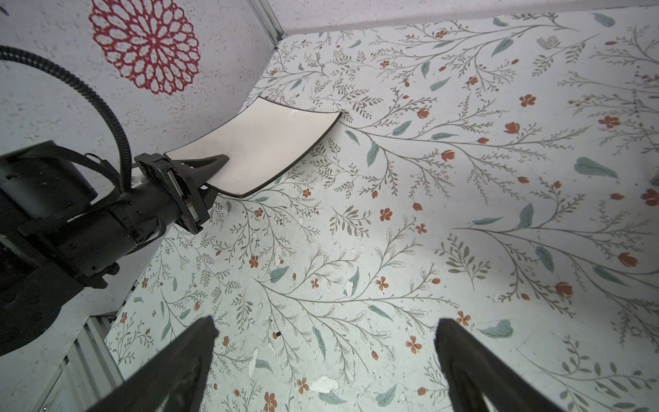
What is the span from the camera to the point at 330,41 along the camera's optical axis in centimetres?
47.6

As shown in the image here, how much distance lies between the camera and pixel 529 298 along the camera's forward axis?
0.217 metres

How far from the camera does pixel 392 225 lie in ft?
0.954

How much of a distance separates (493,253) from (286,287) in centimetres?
24.7

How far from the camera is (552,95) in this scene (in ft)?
0.890

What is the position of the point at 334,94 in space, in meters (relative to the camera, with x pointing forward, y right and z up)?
(0.415, 0.009, 0.189)

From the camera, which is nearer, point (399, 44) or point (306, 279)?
point (306, 279)

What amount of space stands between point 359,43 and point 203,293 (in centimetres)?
50.2

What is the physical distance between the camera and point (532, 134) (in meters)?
0.265

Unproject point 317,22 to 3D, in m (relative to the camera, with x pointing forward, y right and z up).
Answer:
(0.532, -0.027, 0.403)

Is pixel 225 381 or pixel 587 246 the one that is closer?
pixel 587 246

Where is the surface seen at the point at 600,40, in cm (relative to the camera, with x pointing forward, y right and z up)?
(27.2, 32.0, 18.3)

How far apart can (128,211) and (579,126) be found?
50.0cm

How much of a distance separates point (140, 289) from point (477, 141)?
59.8 cm

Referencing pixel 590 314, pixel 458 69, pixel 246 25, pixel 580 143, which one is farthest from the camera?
pixel 246 25

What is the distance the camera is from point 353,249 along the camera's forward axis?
0.983ft

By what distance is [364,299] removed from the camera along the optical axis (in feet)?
0.893

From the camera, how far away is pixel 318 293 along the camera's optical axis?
0.297 metres

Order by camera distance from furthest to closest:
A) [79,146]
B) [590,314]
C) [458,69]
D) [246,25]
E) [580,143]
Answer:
[246,25] → [79,146] → [458,69] → [580,143] → [590,314]

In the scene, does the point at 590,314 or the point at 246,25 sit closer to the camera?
the point at 590,314

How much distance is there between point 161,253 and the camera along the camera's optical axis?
445mm

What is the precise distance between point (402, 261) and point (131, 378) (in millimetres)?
250

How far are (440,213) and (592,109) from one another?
0.188 meters
